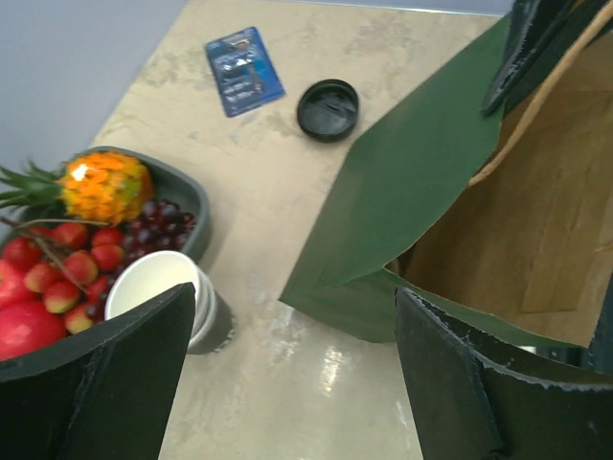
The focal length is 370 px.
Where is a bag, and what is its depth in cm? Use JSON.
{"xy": [511, 254], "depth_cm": 26.2}
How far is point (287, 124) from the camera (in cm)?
58.0
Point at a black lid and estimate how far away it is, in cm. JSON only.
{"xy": [329, 105], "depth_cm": 55.2}
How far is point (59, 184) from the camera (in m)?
0.468
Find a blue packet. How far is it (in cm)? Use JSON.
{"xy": [247, 80], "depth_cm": 62.7}
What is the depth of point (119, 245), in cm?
49.7
